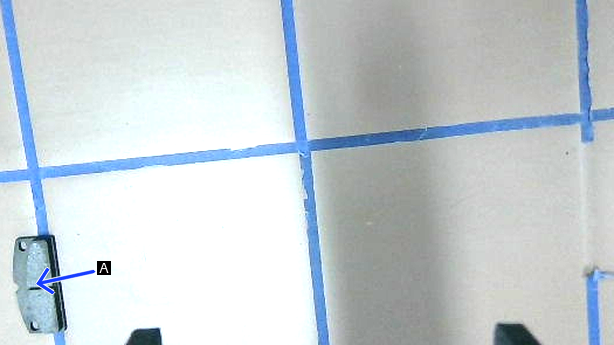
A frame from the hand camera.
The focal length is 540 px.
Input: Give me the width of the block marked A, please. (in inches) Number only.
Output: 1.6
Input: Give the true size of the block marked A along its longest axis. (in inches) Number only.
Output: 3.5
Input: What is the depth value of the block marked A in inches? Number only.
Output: 19.0
